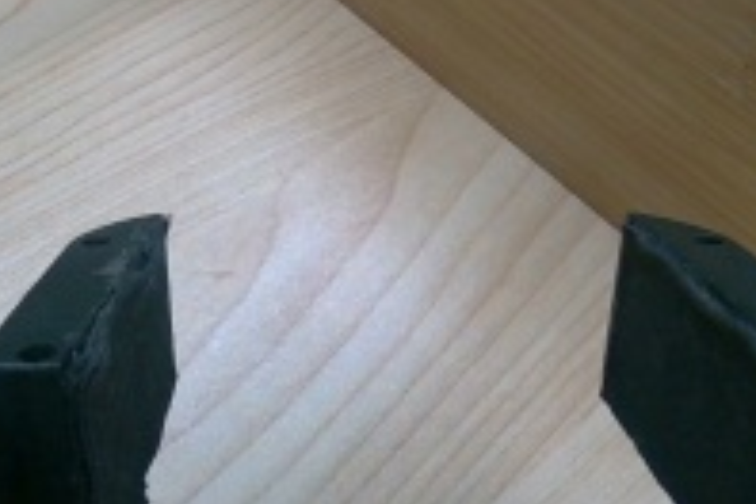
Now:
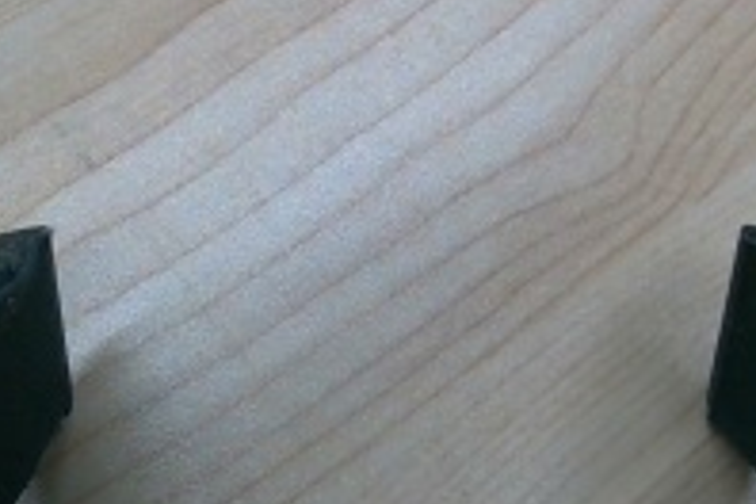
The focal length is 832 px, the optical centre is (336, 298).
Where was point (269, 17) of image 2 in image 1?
hidden
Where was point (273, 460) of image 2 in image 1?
out of view
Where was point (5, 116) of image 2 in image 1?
out of view
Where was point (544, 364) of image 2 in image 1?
out of view
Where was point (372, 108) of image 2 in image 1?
out of view
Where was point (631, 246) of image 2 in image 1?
out of view
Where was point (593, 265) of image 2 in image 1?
out of view
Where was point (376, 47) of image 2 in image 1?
out of view
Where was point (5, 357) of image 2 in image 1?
on the gripper
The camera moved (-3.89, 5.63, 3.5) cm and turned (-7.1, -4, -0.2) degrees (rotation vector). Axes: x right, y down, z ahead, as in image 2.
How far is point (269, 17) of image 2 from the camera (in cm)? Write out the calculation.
In image 1: hidden, so can't triangulate
Depth by eye ≈ 12.5 cm
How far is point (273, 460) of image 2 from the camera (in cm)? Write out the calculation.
In image 1: out of view, so can't triangulate
Depth by eye ≈ 9.7 cm
